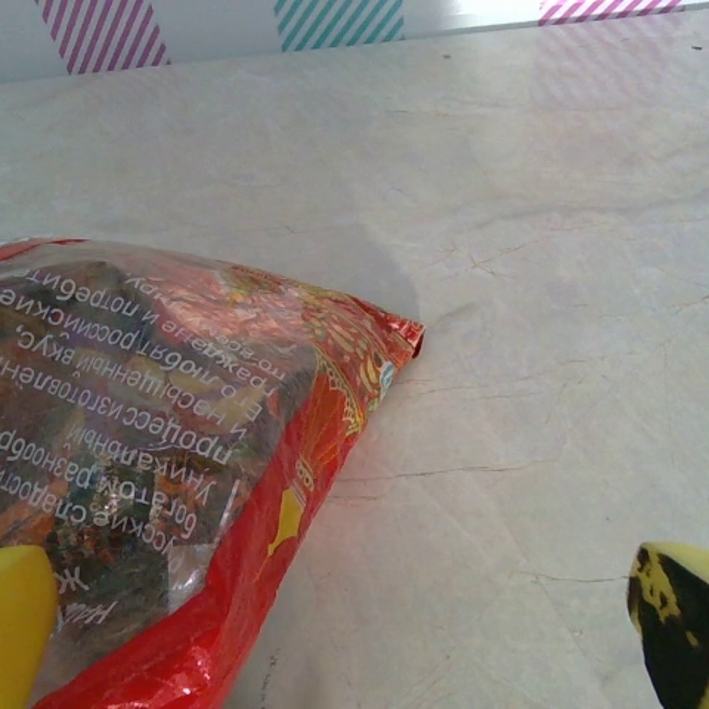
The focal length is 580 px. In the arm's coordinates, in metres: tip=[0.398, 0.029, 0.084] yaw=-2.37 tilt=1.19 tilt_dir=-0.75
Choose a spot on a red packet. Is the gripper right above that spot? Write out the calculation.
Red packet: at (163, 427)
Where the gripper would land: (376, 683)
Error right in the picture ≈ -0.039 m
Error up in the picture ≈ 0.036 m
Picture right, in the arm's axes = (cos(yaw), sin(yaw)) = (cos(-2.37), sin(-2.37)) = (-0.717, -0.697)
Picture up, in the arm's axes = (-sin(yaw), cos(yaw)) = (0.697, -0.717)
Move = error right × picture right + error up × picture up = -0.039 × (-0.717, -0.697) + 0.036 × (0.697, -0.717) = (0.053, 0.001) m
Target = tip + move = (0.398, 0.029) + (0.053, 0.001) = (0.451, 0.030) m
Distance to move = √(0.053² + 0.001²) = 0.053 m
Lined up (within 0.02 m)? 0.053 ≥ 0.02, so no
